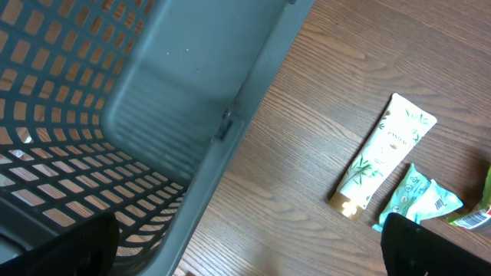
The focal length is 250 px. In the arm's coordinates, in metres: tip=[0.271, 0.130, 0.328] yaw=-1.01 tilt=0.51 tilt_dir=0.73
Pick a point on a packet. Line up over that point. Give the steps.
Packet: pixel (422, 200)
Going straight down, the gripper lands at: (264, 168)
Gap right in the image ≈ 0.234 m
Gap up in the image ≈ -0.042 m
Image right, in the arm's axes = (cos(yaw), sin(yaw)) = (cos(-1.01), sin(-1.01)) = (0.532, -0.847)
Image up, in the arm's axes = (-sin(yaw), cos(yaw)) = (0.847, 0.532)
Move = gap right × image right + gap up × image up = 0.234 × (0.532, -0.847) + (-0.042) × (0.847, 0.532) = (0.089, -0.221) m
New position = tip + move = (0.271, 0.130) + (0.089, -0.221) = (0.360, -0.091) m
Distance to move = √(0.089² + (-0.221)²) = 0.238 m
Already lined up (within 0.02 m)? 0.238 ≥ 0.02, so no
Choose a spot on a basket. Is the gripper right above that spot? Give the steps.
Basket: pixel (136, 77)
Going straight down, the gripper lands at: (264, 168)
Gap right in the image ≈ -0.238 m
Gap up in the image ≈ 0.166 m
Image right, in the arm's axes = (cos(yaw), sin(yaw)) = (cos(-1.01), sin(-1.01)) = (0.532, -0.847)
Image up, in the arm's axes = (-sin(yaw), cos(yaw)) = (0.847, 0.532)
Move = gap right × image right + gap up × image up = -0.238 × (0.532, -0.847) + 0.166 × (0.847, 0.532) = (0.014, 0.290) m
New position = tip + move = (0.271, 0.130) + (0.014, 0.290) = (0.285, 0.420) m
Distance to move = √(0.014² + 0.290²) = 0.290 m
Lined up (within 0.02 m)? 0.290 ≥ 0.02, so no
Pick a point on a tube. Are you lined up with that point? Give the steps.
Tube: pixel (406, 123)
Going straight down, the gripper lands at: (264, 168)
Gap right in the image ≈ 0.225 m
Gap up in the image ≈ 0.076 m
Image right, in the arm's axes = (cos(yaw), sin(yaw)) = (cos(-1.01), sin(-1.01)) = (0.532, -0.847)
Image up, in the arm's axes = (-sin(yaw), cos(yaw)) = (0.847, 0.532)
Move = gap right × image right + gap up × image up = 0.225 × (0.532, -0.847) + 0.076 × (0.847, 0.532) = (0.184, -0.150) m
New position = tip + move = (0.271, 0.130) + (0.184, -0.150) = (0.455, -0.020) m
Distance to move = √(0.184² + (-0.150)²) = 0.237 m
Lined up (within 0.02 m)? 0.237 ≥ 0.02, so no
